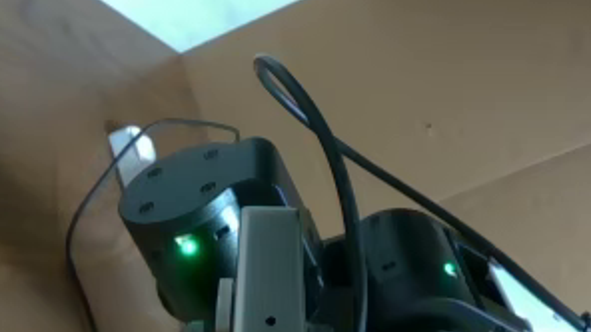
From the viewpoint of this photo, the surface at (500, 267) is 33.6 cm away.
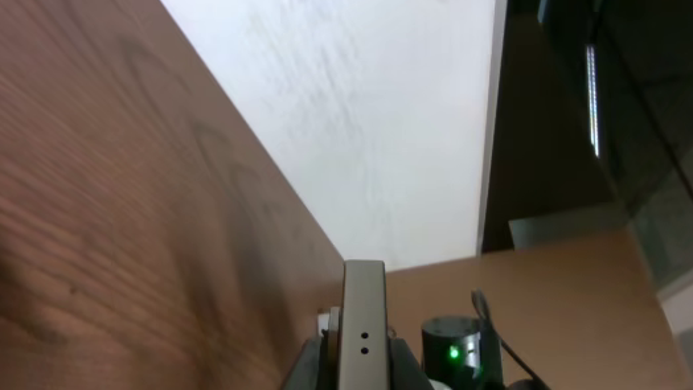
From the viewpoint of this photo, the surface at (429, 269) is 120.7 cm away.
